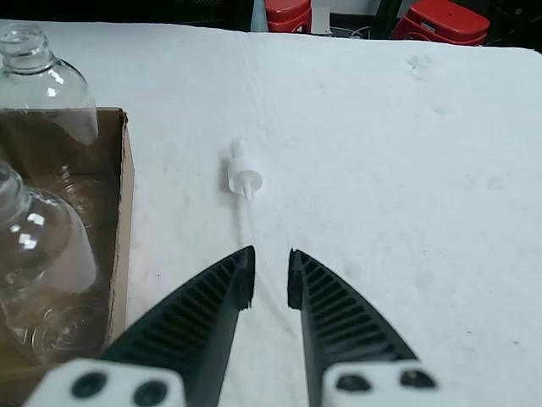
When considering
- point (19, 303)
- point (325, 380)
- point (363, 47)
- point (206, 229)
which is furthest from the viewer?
point (363, 47)

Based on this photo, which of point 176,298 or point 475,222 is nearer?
point 176,298

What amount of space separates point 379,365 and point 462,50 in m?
0.503

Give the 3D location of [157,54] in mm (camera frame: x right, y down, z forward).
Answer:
(-121, -150, 387)

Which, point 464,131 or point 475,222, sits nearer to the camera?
point 475,222

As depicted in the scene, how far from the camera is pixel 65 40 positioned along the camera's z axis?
0.383m

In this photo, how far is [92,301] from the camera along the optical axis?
0.714 ft

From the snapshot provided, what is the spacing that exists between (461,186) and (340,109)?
0.129m

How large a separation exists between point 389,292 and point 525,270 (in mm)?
110

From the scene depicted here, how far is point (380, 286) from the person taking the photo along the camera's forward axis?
0.251m

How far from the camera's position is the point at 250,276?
5.14 inches

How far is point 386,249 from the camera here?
0.271 metres

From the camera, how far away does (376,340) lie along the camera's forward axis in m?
0.092

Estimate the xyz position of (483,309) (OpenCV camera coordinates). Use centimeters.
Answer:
(13.6, 6.9, 25.2)

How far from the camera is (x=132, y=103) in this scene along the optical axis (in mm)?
333

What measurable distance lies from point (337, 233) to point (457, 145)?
168 millimetres

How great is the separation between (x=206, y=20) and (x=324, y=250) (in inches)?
18.97

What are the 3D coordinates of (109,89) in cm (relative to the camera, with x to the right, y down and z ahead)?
(-14.9, -10.2, 34.1)

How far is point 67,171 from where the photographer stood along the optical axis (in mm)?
264

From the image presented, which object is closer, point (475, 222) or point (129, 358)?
point (129, 358)

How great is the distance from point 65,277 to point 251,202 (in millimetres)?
130

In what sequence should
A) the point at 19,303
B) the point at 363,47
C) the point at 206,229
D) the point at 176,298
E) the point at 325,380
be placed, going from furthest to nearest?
the point at 363,47 → the point at 206,229 → the point at 19,303 → the point at 176,298 → the point at 325,380

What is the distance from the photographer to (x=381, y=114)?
37.0 centimetres
